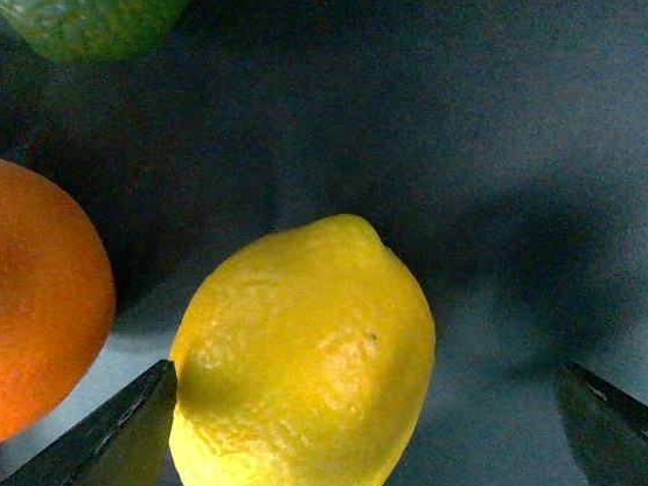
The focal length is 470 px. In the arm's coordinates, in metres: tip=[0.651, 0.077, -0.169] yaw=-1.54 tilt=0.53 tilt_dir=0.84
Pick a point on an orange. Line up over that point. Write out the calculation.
Orange: at (11, 306)
Where the gripper would land: (361, 379)
Error right in the picture ≈ -0.092 m
Error up in the picture ≈ 0.010 m
Picture right, in the arm's axes = (cos(yaw), sin(yaw)) = (cos(-1.54), sin(-1.54)) = (0.031, -1.000)
Picture up, in the arm's axes = (-sin(yaw), cos(yaw)) = (1.000, 0.031)
Move = error right × picture right + error up × picture up = -0.092 × (0.031, -1.000) + 0.010 × (1.000, 0.031) = (0.007, 0.092) m
Goal = tip + move = (0.651, 0.077) + (0.007, 0.092) = (0.658, 0.169) m
Distance to move = √(0.007² + 0.092²) = 0.092 m
Lined up before the move (within 0.02 m)? 0.092 ≥ 0.02, so no
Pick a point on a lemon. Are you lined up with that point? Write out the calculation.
Lemon: at (300, 381)
Where the gripper would land: (361, 379)
Error right in the picture ≈ -0.009 m
Error up in the picture ≈ 0.002 m
Picture right, in the arm's axes = (cos(yaw), sin(yaw)) = (cos(-1.54), sin(-1.54)) = (0.031, -1.000)
Picture up, in the arm's axes = (-sin(yaw), cos(yaw)) = (1.000, 0.031)
Move = error right × picture right + error up × picture up = -0.009 × (0.031, -1.000) + 0.002 × (1.000, 0.031) = (0.002, 0.009) m
Goal = tip + move = (0.651, 0.077) + (0.002, 0.009) = (0.653, 0.086) m
Distance to move = √(0.002² + 0.009²) = 0.009 m
Lined up (within 0.02 m)? 0.009 < 0.02, so yes
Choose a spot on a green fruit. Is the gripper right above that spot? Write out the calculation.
Green fruit: at (81, 18)
Where the gripper would land: (361, 379)
Error right in the picture ≈ -0.072 m
Error up in the picture ≈ 0.080 m
Picture right, in the arm's axes = (cos(yaw), sin(yaw)) = (cos(-1.54), sin(-1.54)) = (0.031, -1.000)
Picture up, in the arm's axes = (-sin(yaw), cos(yaw)) = (1.000, 0.031)
Move = error right × picture right + error up × picture up = -0.072 × (0.031, -1.000) + 0.080 × (1.000, 0.031) = (0.078, 0.074) m
Goal = tip + move = (0.651, 0.077) + (0.078, 0.074) = (0.729, 0.151) m
Distance to move = √(0.078² + 0.074²) = 0.108 m
Lined up (within 0.02 m)? 0.108 ≥ 0.02, so no
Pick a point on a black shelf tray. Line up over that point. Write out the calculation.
Black shelf tray: at (510, 166)
Where the gripper would land: (361, 379)
Error right in the picture ≈ 0.025 m
Error up in the picture ≈ 0.048 m
Picture right, in the arm's axes = (cos(yaw), sin(yaw)) = (cos(-1.54), sin(-1.54)) = (0.031, -1.000)
Picture up, in the arm's axes = (-sin(yaw), cos(yaw)) = (1.000, 0.031)
Move = error right × picture right + error up × picture up = 0.025 × (0.031, -1.000) + 0.048 × (1.000, 0.031) = (0.049, -0.024) m
Goal = tip + move = (0.651, 0.077) + (0.049, -0.024) = (0.700, 0.053) m
Distance to move = √(0.049² + (-0.024)²) = 0.055 m
Lined up before the move (within 0.02 m)? 0.055 ≥ 0.02, so no
